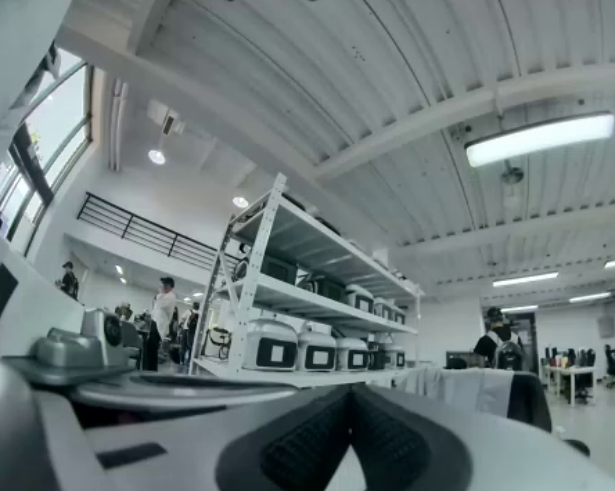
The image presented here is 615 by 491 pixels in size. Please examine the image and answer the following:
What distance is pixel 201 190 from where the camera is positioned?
19.756ft

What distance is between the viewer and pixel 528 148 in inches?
35.94

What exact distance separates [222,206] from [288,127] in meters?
5.030

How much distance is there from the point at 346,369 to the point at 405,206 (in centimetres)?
199.5

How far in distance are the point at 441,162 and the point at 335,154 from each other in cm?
101.8

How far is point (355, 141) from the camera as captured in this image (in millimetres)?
1798

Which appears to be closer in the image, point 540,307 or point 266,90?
point 266,90

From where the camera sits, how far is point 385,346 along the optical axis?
5.764ft

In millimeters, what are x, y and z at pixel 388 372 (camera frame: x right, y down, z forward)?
(598, 983, 1333)

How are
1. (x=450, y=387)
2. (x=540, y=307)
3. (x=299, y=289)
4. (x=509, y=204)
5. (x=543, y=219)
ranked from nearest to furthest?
(x=450, y=387) < (x=299, y=289) < (x=509, y=204) < (x=543, y=219) < (x=540, y=307)

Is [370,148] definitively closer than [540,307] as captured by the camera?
Yes

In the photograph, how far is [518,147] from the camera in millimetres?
950

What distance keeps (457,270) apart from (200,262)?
672.8 cm

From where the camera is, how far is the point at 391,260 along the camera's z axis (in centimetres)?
294.5

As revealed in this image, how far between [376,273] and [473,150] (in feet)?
4.025

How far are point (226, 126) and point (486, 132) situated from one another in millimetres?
2150

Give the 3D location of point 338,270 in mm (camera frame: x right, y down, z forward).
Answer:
(266, 214, 1785)

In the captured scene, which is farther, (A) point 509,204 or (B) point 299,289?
(A) point 509,204

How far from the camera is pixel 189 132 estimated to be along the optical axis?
447.9 centimetres

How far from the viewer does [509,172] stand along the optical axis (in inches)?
44.85

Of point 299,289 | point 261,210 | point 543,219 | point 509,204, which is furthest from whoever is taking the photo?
point 543,219

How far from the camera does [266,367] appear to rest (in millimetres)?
937

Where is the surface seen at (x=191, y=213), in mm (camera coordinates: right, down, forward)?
(-3297, -953, 5851)
